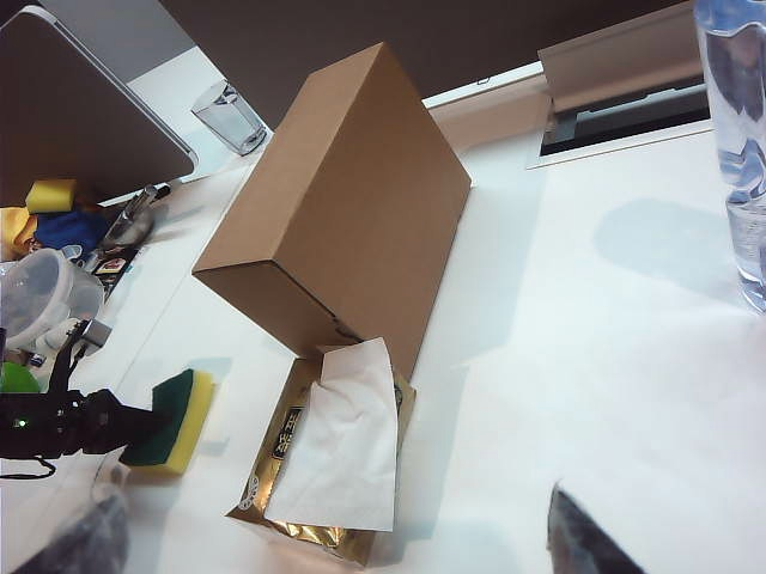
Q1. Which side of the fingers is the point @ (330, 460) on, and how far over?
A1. Left: 3.6 cm.

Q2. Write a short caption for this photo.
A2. Cardboard box and sponge on a white table

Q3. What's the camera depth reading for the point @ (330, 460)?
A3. Approx. 37.7 cm.

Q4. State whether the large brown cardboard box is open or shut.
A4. Shut

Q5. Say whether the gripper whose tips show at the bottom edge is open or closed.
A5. Open

